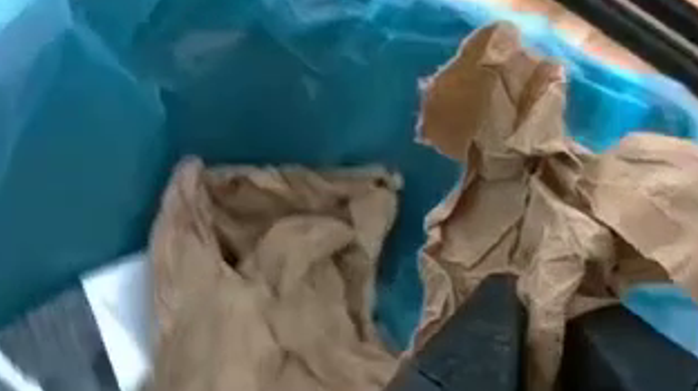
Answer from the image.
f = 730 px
Need to know if the blue bag near (x=32, y=70) is further from the camera than the brown paper wad near (x=535, y=193).
yes

what depth is pixel (x=341, y=235) at
Reply in plain English.
Pixel (x=341, y=235) sits about 26.1 centimetres away.

Kindly provide the distance between the brown paper wad near (x=535, y=193) and pixel (x=520, y=264). Reply in plain English.
1.1 centimetres

checking depth order, pixel (x=520, y=264) or pixel (x=406, y=7) nearer the camera? Reply in plain English.
Pixel (x=520, y=264), it seems.

